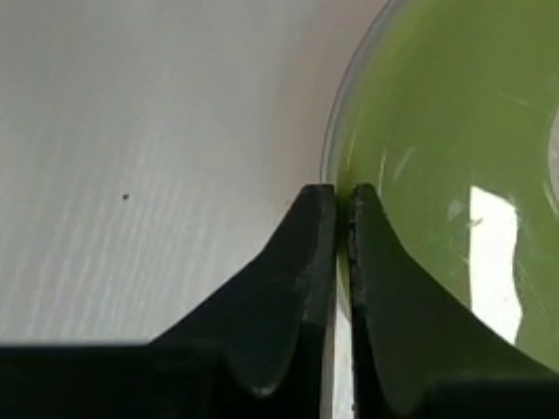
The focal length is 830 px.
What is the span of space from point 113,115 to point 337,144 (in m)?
0.080

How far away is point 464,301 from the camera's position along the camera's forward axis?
157 mm

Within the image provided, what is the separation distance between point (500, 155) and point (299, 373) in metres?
0.091

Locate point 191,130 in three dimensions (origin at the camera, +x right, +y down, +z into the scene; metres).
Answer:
(-0.022, -0.020, 0.210)

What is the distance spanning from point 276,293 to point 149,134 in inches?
4.68

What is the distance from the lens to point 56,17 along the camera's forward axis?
197mm

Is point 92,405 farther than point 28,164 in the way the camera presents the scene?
No

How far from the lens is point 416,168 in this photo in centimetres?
14.9

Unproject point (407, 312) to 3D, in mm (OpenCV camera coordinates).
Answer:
(14, 11, 90)

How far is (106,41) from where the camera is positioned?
0.200 metres

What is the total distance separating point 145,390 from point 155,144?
0.582 ft

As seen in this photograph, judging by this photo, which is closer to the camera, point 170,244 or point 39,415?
point 39,415

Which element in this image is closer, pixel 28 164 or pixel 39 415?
pixel 39 415

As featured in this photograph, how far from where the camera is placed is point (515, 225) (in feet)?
0.508

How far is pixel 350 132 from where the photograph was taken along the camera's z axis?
14.2 centimetres

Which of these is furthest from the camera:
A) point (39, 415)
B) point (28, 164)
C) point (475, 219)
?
point (28, 164)

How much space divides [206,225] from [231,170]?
0.016 m

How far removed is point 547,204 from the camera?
15.5cm

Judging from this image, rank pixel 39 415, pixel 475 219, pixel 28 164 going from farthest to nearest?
pixel 28 164
pixel 475 219
pixel 39 415

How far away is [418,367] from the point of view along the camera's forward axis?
75mm

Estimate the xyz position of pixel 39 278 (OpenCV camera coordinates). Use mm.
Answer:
(-59, 16, 212)

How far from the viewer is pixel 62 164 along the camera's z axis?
206 mm
